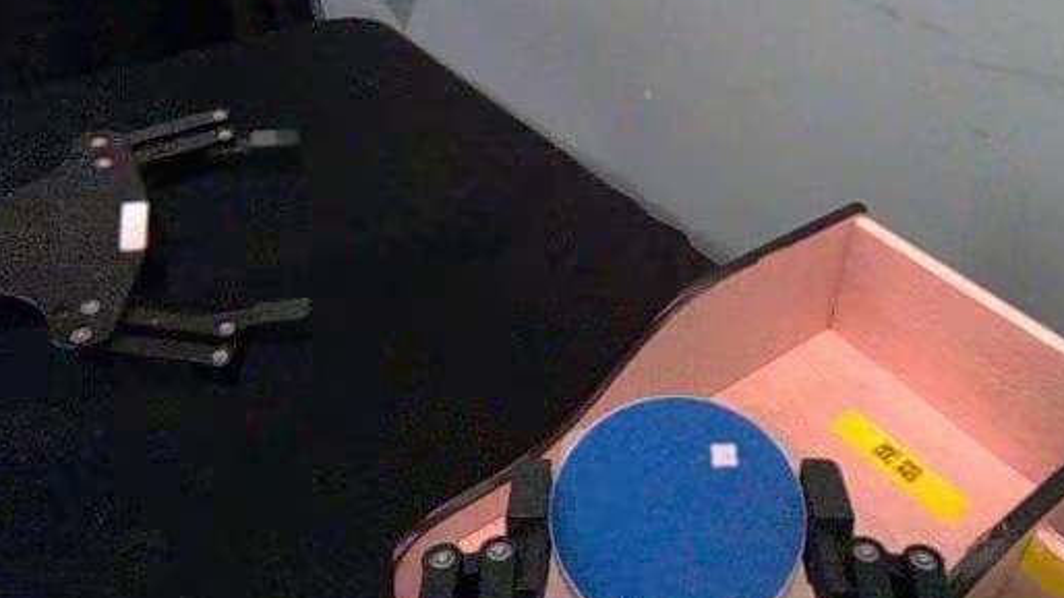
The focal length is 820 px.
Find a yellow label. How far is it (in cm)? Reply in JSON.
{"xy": [903, 468], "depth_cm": 27.0}
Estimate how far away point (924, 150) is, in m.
0.352
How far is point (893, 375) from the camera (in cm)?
30.1
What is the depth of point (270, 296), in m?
0.455
